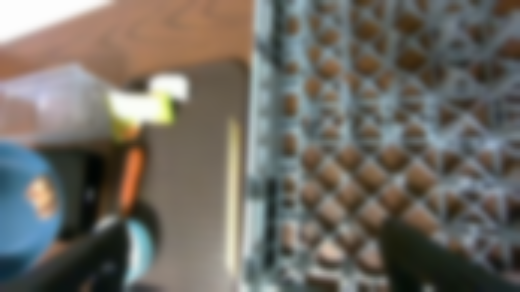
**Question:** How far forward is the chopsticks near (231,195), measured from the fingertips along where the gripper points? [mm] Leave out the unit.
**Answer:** 280

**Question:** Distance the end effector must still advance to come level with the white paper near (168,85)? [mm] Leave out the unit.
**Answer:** 413

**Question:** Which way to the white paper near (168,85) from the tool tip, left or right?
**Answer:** left

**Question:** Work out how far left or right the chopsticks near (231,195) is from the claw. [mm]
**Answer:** left: 44

